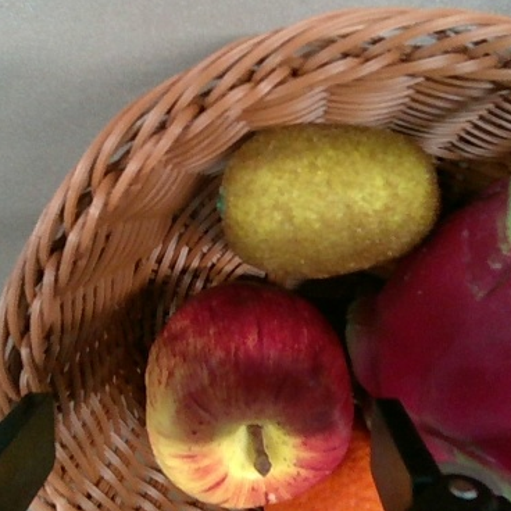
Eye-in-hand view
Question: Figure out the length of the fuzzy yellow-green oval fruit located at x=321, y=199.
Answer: Estimated 6cm.

